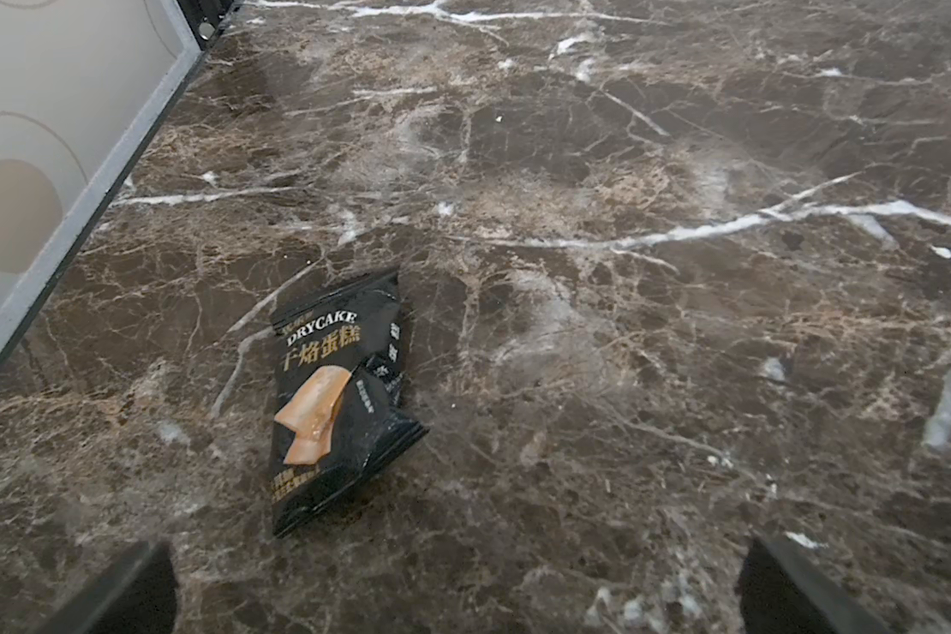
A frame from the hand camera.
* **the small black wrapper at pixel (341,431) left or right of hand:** Left
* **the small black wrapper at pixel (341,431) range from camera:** 172 millimeters
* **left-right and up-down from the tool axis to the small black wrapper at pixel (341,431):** 35 millimeters left; 36 millimeters down
